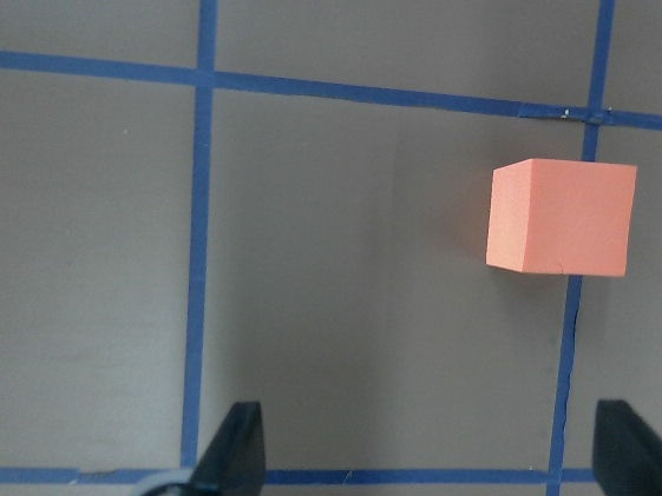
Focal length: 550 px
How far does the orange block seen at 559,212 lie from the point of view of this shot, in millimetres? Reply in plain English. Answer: In camera coordinates, the orange block seen at 559,212 has a depth of 274 mm.
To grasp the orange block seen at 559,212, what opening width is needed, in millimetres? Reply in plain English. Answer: To grasp the orange block seen at 559,212, the gripper must open about 76 mm.
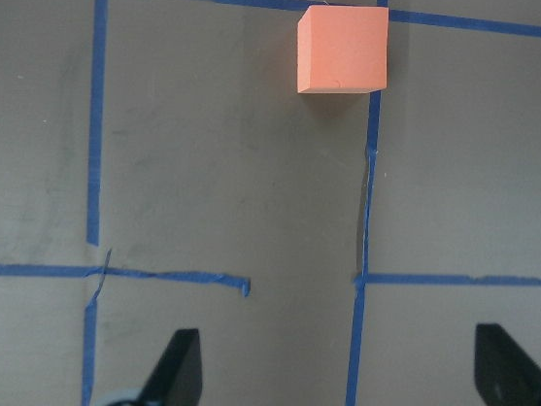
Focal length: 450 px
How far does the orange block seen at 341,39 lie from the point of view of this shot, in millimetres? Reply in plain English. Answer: In camera coordinates, the orange block seen at 341,39 has a depth of 339 mm.
